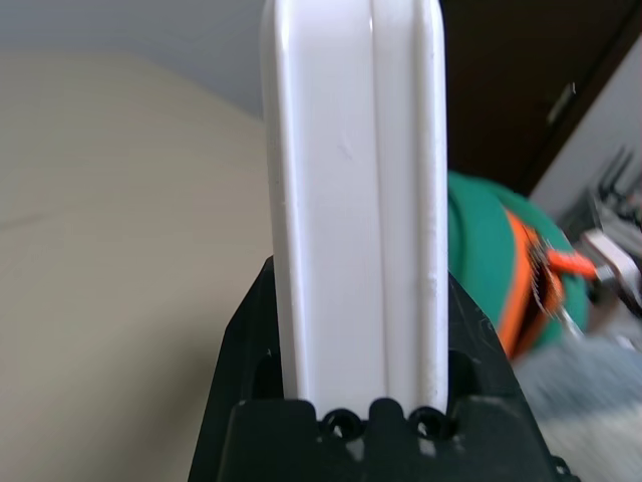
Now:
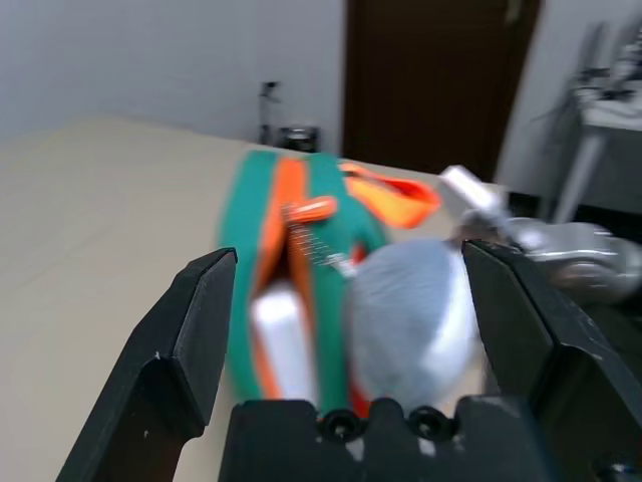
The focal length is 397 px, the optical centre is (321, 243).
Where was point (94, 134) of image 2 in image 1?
[170, 88]
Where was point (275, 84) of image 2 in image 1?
hidden
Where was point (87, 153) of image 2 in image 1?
[163, 104]
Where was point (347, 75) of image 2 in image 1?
hidden
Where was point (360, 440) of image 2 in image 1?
on the gripper
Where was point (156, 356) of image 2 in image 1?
on the gripper
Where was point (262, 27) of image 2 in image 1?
hidden
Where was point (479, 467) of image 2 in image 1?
on the gripper
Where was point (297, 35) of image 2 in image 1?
hidden
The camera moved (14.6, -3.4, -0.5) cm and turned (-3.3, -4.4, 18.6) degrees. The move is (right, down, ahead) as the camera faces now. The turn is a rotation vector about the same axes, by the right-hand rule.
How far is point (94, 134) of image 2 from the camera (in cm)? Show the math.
In image 1: (170, 88)
Lens distortion: small
Without the rotation = (170, 88) rotated by (3.3, 4.4, -18.6) degrees = (157, 118)
Disparity in x = 157 − 94 = 63 px
Pixels from centre = 157 − 321 = -164 px
Depth = (focal length × move right − pixels from centre × move ahead) / disparity = (397 × 14.6 − (-164) × (-0.5)) / 63 = (5796.2 − 82) / 63 = 5714.2 / 63 = 90.7 cm
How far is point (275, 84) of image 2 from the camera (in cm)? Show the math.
In image 1: hidden, so can't triangulate
Depth ≈ 248.3 cm
